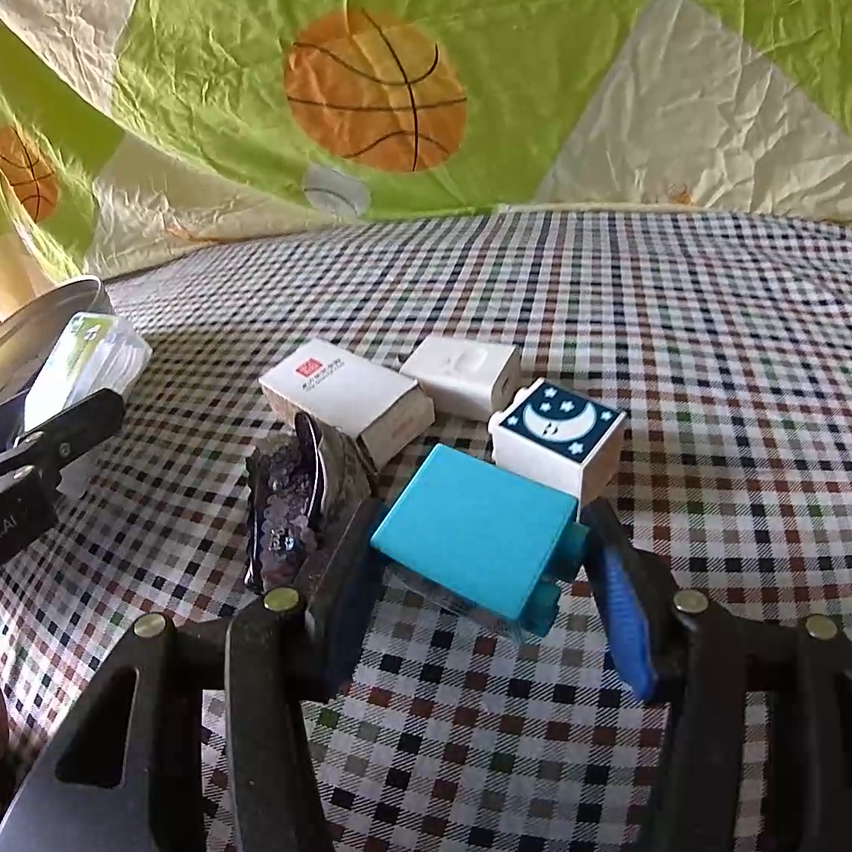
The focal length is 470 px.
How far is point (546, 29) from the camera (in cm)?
27.3
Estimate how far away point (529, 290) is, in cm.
29.3
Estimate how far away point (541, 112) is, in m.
0.325
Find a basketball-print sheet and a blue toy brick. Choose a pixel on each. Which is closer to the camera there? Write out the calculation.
Basketball-print sheet: at (165, 69), depth ≈ 28.0 cm
Blue toy brick: at (470, 526), depth ≈ 9.8 cm
Comparison: 9.8 < 28.0
Closer to the camera: blue toy brick
